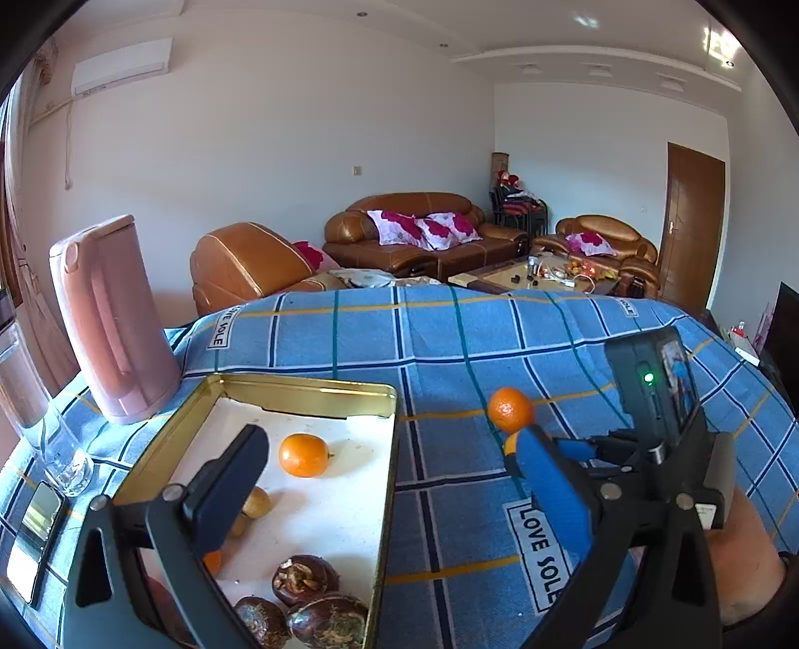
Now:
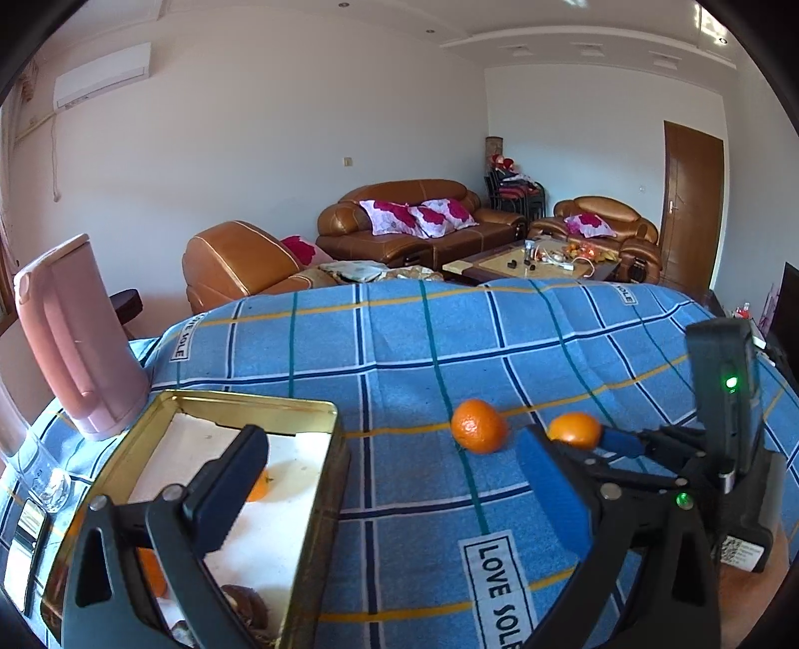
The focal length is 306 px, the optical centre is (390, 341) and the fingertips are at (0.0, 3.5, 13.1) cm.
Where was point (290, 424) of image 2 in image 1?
[341, 408]
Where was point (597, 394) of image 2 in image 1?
[604, 391]
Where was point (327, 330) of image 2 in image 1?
[368, 327]
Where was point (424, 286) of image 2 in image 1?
[454, 292]
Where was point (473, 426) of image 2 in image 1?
[509, 408]
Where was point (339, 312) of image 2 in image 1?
[378, 311]
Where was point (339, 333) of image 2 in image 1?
[379, 330]
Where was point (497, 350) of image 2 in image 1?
[519, 351]
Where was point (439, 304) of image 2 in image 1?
[469, 309]
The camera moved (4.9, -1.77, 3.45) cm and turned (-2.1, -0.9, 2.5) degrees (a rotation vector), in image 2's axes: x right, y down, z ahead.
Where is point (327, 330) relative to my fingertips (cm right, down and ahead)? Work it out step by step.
Same point in image 1: (368, 327)
Lens distortion: small
Corrected for the turn = (368, 327) rotated by (2.1, 0.9, -2.5) degrees = (372, 317)
Disparity in x = 372 - 327 = 45 px
Pixels from centre = 372 - 390 = -18 px
Depth = (focal length * move right - pixels from centre * move ahead) / disparity = (306 * 4.9 - (-18) * 3.45) / 45 = (1499.4 - (-62.1)) / 45 = 1561.5 / 45 = 34.7 cm
Right of the camera = (x - centre x) * depth / focal length = (327 - 390) * 34.7 / 306 = -7.1 cm
Down from the camera = (y - centre y) * depth / focal length = (330 - 341) * 34.7 / 306 = -1.2 cm
Offset = (right, down, depth) - fingertips = (-7.1, -1.2, 34.7) - (0.0, 3.5, 13.1) = (-7.1, -4.7, 21.6) cm
Between the fingers? no
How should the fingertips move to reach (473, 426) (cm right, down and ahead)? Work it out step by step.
Same point in image 1: (509, 408)
Lens distortion: too large to triangulate
Depth: about 21.5 cm
Right of the camera: about 6.1 cm
Down from the camera: about 6.3 cm
Offset = (right, down, depth) - fingertips = (6.1, 6.3, 21.5) - (0.0, 3.5, 13.1) = (6.1, 2.8, 8.4) cm
Between the fingers? no
